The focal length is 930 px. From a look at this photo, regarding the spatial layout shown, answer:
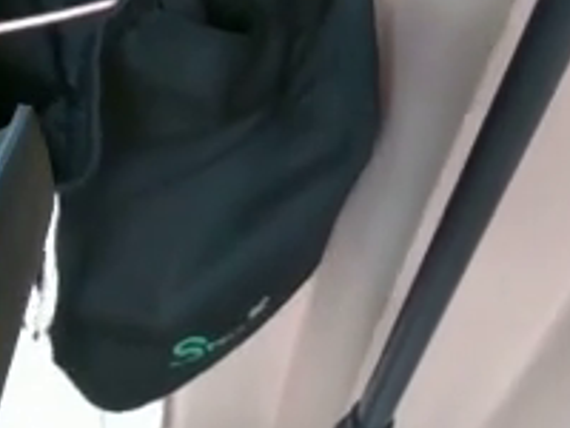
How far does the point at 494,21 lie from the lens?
0.553 meters

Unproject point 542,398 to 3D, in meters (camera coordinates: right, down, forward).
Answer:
(0.227, 0.160, 0.803)

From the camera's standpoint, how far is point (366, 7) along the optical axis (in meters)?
0.569

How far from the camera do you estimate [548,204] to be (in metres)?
0.648

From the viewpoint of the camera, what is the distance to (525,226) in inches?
26.72

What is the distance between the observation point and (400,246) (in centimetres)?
74.9

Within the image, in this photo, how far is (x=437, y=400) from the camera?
0.883 metres

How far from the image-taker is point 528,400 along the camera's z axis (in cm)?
81.6

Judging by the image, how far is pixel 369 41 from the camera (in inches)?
22.87

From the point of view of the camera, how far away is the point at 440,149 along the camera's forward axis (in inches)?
25.66
